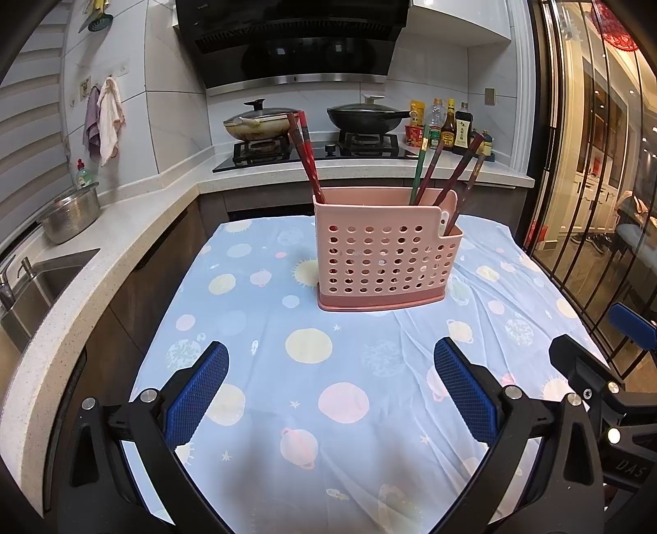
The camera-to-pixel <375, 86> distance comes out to 1042 mm.
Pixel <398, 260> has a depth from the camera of 292 mm.
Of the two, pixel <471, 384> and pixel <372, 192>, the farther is pixel <372, 192>.
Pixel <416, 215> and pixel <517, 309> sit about 237 mm from each other.
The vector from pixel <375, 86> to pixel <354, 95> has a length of 125 mm.
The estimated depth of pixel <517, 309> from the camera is 307 mm.
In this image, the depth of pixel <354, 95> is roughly 1063 mm.
